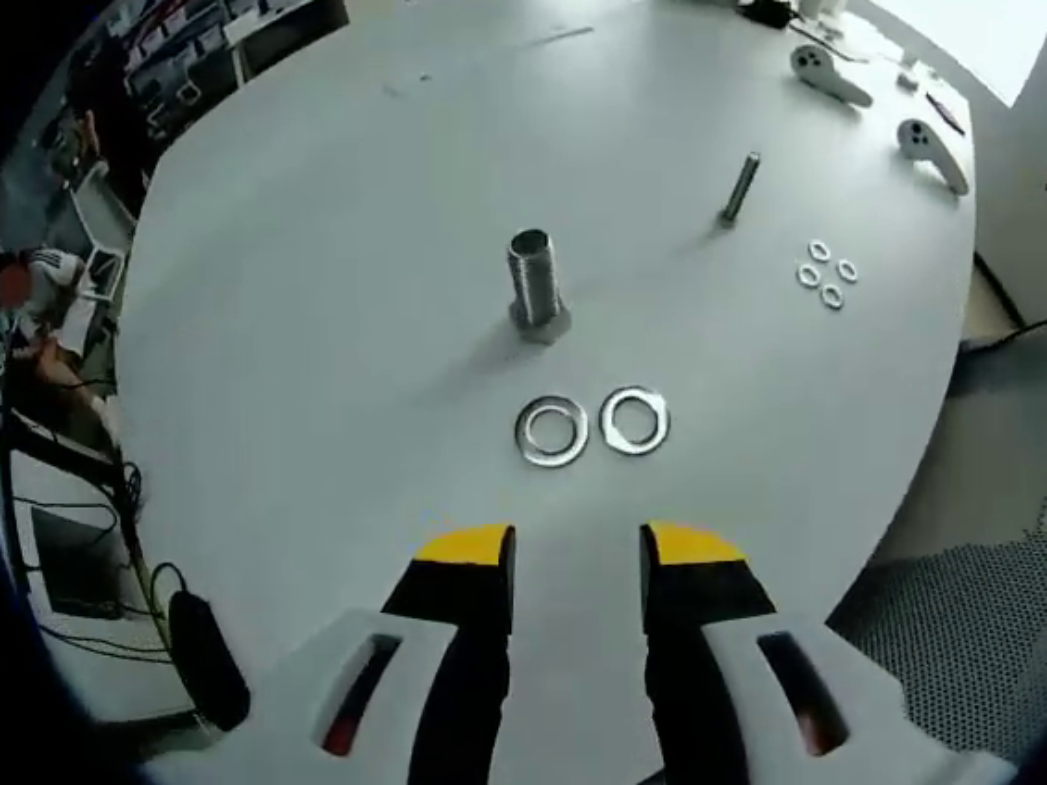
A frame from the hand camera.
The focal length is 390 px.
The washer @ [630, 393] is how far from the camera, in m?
Roughly 0.192 metres from the viewpoint.
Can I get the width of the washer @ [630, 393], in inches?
The washer @ [630, 393]: about 1.3 inches.
